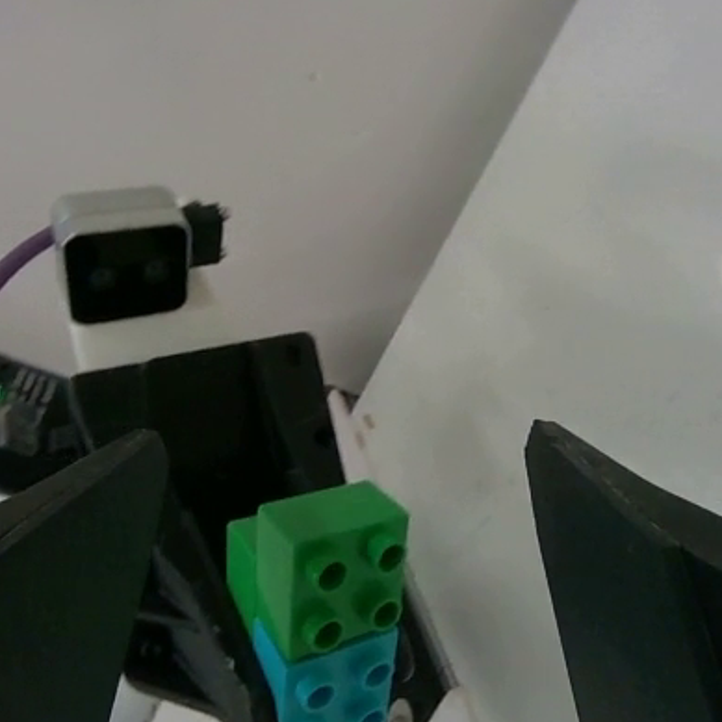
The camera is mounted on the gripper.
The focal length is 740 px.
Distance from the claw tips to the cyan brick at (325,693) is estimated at 74 mm.
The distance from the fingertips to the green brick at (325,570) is 41 mm.
